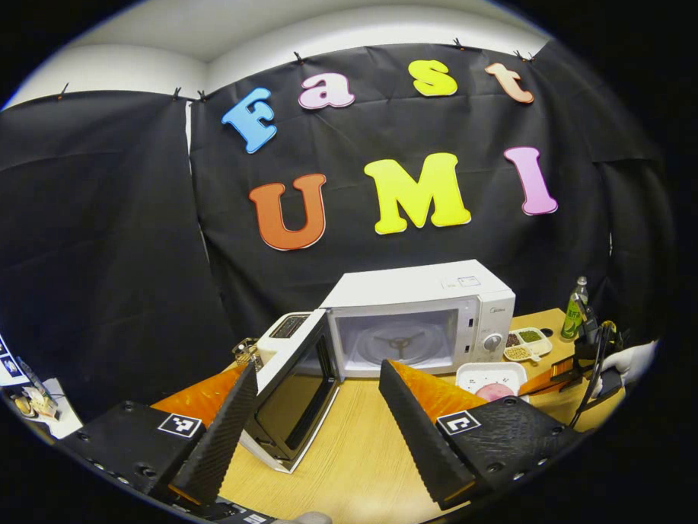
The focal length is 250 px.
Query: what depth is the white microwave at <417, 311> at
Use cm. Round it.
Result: Around 44 cm
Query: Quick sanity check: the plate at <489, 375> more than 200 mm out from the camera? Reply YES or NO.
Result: YES
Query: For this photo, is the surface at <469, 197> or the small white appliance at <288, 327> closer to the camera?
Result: The small white appliance at <288, 327>
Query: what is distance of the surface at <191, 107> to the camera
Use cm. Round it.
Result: Around 76 cm
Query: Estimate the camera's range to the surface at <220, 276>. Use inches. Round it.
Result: Around 35 in
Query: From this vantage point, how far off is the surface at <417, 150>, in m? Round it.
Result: Around 0.75 m
